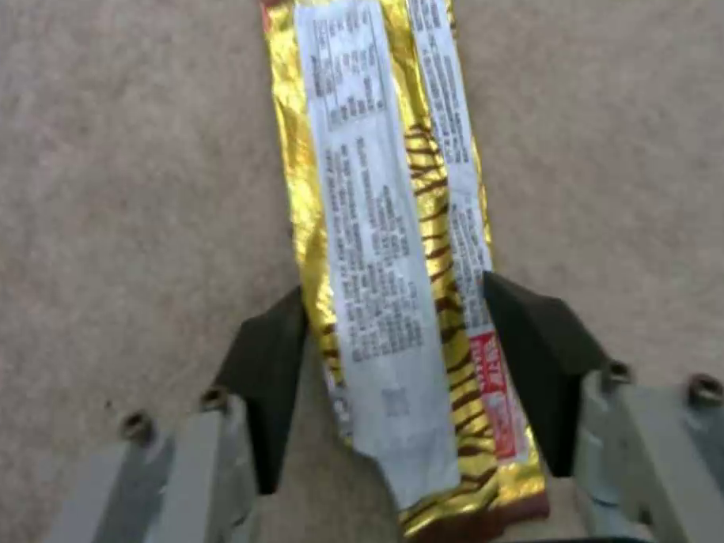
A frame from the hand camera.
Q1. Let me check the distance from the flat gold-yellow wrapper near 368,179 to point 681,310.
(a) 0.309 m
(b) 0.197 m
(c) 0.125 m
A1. (c) 0.125 m

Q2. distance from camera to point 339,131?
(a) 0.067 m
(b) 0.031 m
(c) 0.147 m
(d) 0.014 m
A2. (c) 0.147 m

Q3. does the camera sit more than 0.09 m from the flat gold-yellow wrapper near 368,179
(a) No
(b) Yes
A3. (b) Yes

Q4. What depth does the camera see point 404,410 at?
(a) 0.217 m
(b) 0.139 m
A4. (b) 0.139 m

